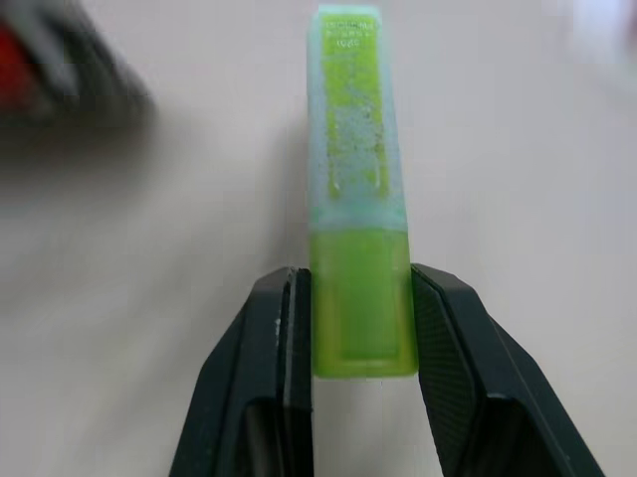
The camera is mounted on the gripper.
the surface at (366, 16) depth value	11.2 cm
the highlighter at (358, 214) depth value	9.2 cm
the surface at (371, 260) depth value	8.8 cm
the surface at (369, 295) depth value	8.6 cm
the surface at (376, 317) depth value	8.4 cm
